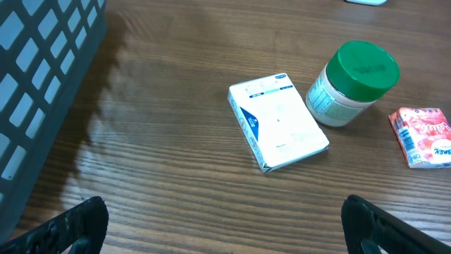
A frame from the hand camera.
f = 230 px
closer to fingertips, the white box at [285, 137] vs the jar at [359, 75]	the white box
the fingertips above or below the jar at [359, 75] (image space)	below
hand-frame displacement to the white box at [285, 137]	right: 67 mm, then down: 49 mm, then forward: 152 mm
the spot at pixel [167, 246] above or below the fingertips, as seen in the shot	below
